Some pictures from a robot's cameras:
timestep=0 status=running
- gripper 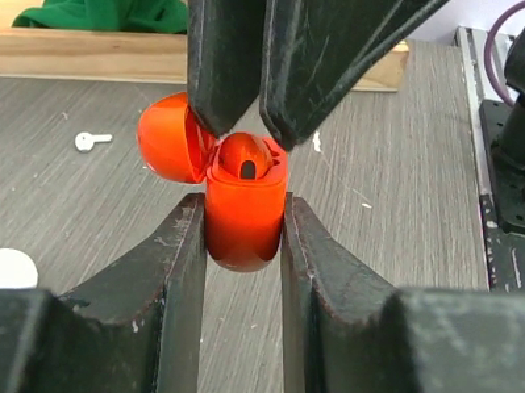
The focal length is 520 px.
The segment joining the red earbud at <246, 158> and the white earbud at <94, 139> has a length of 37.4cm.
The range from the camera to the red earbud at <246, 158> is 12.6cm.
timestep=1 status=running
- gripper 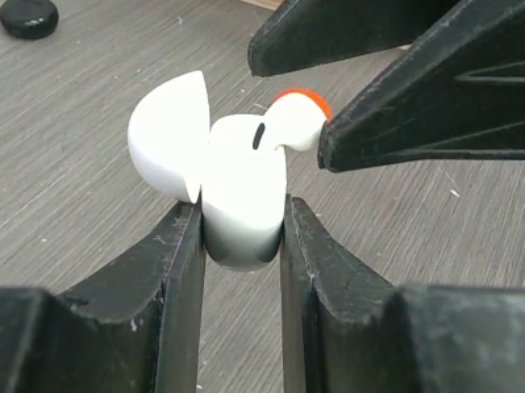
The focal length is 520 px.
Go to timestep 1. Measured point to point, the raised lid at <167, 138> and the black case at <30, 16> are 37.9cm apart.
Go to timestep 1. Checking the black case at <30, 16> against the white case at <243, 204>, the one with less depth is the white case.
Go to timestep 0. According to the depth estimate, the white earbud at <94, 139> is 47.2cm from the camera.
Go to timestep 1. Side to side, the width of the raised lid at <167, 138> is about 1.9cm.
